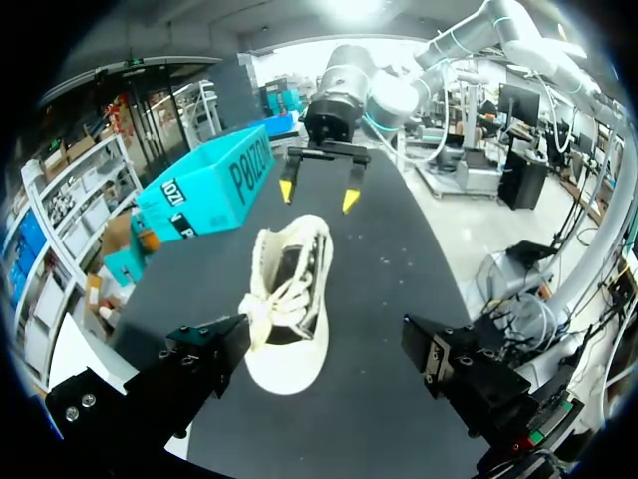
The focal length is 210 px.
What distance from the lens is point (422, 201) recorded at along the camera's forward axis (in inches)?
66.99

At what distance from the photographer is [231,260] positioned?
1.206ft

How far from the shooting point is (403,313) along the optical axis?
0.827ft

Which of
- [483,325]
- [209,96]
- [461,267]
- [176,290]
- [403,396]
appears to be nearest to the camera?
[403,396]

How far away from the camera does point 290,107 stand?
67.71 inches

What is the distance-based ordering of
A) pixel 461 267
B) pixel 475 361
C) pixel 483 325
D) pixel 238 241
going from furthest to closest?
pixel 461 267, pixel 483 325, pixel 238 241, pixel 475 361

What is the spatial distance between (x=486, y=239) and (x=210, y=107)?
408.4cm

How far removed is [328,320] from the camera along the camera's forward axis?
26.1 cm

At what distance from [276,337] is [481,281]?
1.056 m

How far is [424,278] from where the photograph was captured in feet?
0.936

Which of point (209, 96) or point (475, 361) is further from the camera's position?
point (209, 96)

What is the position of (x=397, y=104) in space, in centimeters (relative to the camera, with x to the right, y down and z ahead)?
(13.9, -27.1, 32.2)

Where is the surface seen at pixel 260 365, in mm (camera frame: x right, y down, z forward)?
(-65, 121, 182)

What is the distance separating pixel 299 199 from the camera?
493 millimetres

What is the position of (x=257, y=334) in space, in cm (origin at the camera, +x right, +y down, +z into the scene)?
(-6.4, 8.5, 18.2)

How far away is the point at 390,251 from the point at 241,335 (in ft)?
0.938

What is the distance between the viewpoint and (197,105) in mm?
2491

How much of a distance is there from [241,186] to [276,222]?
13.8 cm

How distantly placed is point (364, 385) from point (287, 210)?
0.381 m

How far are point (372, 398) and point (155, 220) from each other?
580mm

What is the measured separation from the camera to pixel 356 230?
1.260 feet

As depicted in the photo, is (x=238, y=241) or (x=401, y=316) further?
(x=238, y=241)
